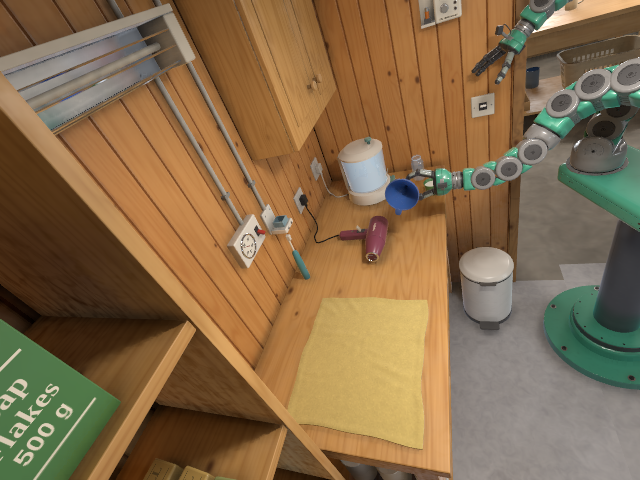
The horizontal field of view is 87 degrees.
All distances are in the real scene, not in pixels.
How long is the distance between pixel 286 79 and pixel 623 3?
2.941m

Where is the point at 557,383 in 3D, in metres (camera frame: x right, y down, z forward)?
(1.079, 0.652, 1.538)

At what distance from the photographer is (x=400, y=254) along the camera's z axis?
4.095 feet

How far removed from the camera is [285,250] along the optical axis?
4.323 feet

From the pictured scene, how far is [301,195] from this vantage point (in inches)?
56.89

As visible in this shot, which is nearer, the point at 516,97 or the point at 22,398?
the point at 22,398

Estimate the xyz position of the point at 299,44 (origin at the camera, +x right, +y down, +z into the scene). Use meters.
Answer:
(-0.069, -0.658, 1.141)

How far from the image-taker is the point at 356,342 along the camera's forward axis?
1.022 m

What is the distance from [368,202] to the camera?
60.21 inches

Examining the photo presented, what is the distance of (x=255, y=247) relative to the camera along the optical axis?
42.23 inches

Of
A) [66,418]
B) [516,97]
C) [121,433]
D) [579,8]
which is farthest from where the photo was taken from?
[579,8]

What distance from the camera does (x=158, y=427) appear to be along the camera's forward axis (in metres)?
0.697

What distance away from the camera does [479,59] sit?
130.1 cm

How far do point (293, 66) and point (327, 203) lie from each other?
714mm

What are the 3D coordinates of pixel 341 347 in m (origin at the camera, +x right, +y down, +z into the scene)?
(0.065, 0.326, 1.026)

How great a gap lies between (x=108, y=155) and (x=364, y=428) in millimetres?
841

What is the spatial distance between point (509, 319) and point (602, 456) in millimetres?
670

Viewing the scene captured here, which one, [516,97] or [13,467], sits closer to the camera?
[13,467]

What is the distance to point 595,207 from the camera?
7.305 ft

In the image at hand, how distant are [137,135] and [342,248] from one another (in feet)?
2.776

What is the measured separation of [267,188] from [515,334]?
1.488 metres

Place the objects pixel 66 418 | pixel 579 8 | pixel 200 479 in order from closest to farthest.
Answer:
pixel 66 418
pixel 200 479
pixel 579 8

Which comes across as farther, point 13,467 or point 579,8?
point 579,8
